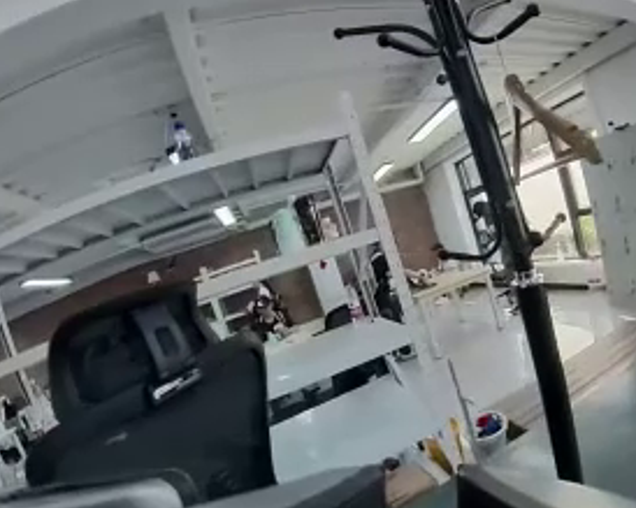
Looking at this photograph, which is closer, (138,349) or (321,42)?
(138,349)

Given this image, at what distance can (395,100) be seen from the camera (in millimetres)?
3728

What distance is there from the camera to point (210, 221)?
4810 millimetres

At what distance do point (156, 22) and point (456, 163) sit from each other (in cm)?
382.7

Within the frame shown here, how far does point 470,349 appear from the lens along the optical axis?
345.1 centimetres

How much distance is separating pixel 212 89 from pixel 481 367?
10.894 feet

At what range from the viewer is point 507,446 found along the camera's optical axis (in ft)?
4.52

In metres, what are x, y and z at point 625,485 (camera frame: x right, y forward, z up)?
(1.087, 0.786, -0.855)

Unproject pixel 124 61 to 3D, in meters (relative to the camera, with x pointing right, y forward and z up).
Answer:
(-1.241, 2.061, 1.188)

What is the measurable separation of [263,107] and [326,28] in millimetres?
1132

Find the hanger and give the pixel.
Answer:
[555,121]

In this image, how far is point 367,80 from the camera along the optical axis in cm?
328.0

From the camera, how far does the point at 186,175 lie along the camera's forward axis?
1354 millimetres

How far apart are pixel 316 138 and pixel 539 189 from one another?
463.1cm

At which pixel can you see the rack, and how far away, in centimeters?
(507, 247), 50.6 centimeters

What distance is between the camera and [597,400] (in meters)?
1.40

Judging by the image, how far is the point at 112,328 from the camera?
1.898ft

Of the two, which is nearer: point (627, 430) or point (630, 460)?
point (630, 460)

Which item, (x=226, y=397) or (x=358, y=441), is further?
(x=358, y=441)
